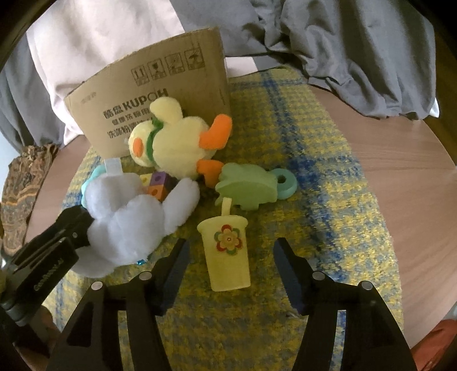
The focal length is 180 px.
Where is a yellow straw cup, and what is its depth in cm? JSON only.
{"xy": [222, 233], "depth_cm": 12.9}
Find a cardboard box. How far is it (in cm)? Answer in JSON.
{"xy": [183, 67], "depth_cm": 14.2}
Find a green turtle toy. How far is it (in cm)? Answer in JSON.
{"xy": [251, 186], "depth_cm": 14.1}
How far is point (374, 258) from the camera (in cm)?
12.2
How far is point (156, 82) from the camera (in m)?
0.153
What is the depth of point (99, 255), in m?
0.123
